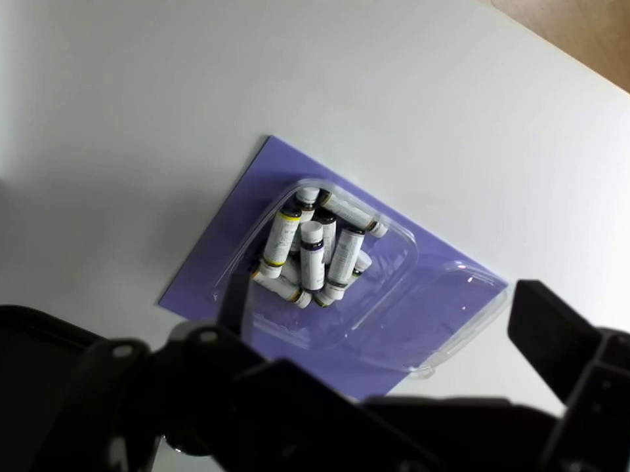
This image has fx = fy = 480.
Query: The spot at <290, 352> vs the spot at <512, 177>: is the first one nearer the camera?
Result: Nope
Query: Does the spot at <186, 97> appear deeper in the image than the spot at <486, 225>?
Result: Nope
Query: How far off is the spot at <243, 253> from whoever took this picture? (in mm)
Result: Approximately 535 millimetres
Query: Assess if the spot at <358, 225> is at a larger distance from the camera than the spot at <425, 390>.
Result: Nope
Query: Could you work out the distance between the spot at <290, 352> and the spot at <243, 253>? (in mm)
Result: Approximately 162 millimetres
Query: Taking depth into account, what's the distance between the spot at <186, 97> and the spot at <425, 390>? (in mm)
Result: Approximately 489 millimetres
